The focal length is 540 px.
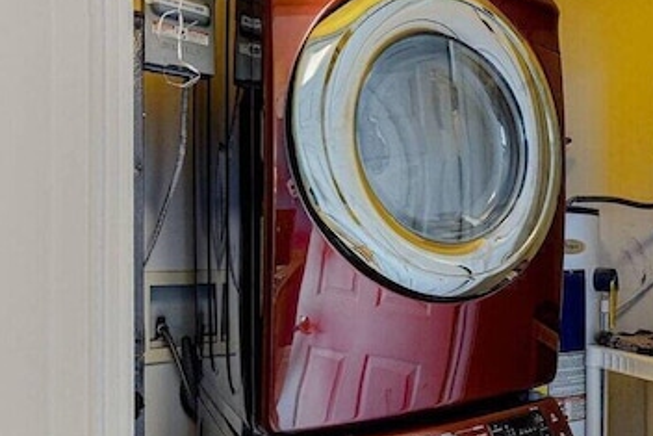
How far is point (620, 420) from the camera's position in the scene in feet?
5.22

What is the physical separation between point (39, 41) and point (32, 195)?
109mm

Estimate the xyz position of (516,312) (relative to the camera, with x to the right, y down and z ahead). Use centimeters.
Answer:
(38, 19, 102)

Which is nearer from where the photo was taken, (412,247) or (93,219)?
(93,219)

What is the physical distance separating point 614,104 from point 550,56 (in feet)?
2.72

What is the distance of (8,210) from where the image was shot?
0.41m

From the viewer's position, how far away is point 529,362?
1038mm

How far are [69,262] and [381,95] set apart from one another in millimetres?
690

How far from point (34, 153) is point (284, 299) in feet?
1.64

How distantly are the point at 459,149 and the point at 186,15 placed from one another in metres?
0.58

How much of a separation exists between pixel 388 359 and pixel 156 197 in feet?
2.91

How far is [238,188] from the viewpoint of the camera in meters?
1.03

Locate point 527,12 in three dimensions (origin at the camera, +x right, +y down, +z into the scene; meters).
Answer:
(0.42, -0.43, 1.09)

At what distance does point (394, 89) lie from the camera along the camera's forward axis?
102cm

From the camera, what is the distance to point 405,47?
101 centimetres

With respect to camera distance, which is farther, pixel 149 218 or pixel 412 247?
pixel 149 218

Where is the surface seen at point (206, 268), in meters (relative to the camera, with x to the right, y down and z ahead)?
(-0.26, 0.12, 1.32)

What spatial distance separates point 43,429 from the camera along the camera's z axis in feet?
1.36

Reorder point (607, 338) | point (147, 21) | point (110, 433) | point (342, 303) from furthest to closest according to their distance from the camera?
point (607, 338), point (147, 21), point (342, 303), point (110, 433)

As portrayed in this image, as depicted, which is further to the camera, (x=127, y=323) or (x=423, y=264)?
(x=423, y=264)

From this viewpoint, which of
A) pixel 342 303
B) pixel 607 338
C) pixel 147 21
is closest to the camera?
pixel 342 303

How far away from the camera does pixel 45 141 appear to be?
0.43 meters

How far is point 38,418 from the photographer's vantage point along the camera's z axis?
0.41m
